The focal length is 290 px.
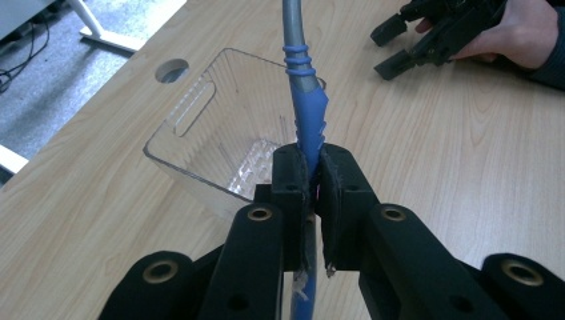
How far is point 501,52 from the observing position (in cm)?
29.5

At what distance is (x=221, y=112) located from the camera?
25.6 cm

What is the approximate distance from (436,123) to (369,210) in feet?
0.918

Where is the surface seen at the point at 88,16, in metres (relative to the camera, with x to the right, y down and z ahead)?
(-0.962, -0.713, 1.423)

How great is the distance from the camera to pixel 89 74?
1.418 meters

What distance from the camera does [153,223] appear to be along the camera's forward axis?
290mm

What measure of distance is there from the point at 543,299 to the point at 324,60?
0.367m

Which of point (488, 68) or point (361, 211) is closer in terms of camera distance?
point (361, 211)

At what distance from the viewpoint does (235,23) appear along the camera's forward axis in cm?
45.2

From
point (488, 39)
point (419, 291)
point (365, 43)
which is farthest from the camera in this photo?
point (365, 43)

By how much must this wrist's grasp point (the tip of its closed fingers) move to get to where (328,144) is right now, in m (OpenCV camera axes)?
(0.008, -0.014, 0.000)

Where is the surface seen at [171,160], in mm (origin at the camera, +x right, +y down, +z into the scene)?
(-84, 0, 218)

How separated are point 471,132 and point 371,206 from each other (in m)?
0.283

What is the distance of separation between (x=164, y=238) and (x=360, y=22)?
38.2 cm

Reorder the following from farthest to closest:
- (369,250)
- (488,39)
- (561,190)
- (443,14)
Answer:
(443,14), (488,39), (561,190), (369,250)

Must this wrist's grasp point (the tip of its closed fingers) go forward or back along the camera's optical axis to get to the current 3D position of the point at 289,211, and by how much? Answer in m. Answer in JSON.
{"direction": "back", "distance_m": 0.033}

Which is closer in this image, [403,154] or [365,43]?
[403,154]

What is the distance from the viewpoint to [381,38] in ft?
1.212

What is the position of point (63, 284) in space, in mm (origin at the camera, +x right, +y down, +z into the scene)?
(-206, 116, 269)

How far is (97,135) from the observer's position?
364 mm

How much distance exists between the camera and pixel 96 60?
147.0 cm

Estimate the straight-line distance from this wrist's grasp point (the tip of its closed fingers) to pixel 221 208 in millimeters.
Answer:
140

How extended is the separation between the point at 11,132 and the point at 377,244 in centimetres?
172.2

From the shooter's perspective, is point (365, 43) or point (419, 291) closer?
point (419, 291)

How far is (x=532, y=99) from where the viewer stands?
1.023ft

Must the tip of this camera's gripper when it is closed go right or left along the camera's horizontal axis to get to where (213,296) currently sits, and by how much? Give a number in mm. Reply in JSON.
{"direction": "left", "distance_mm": 22}

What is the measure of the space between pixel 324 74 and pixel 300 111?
0.292 meters
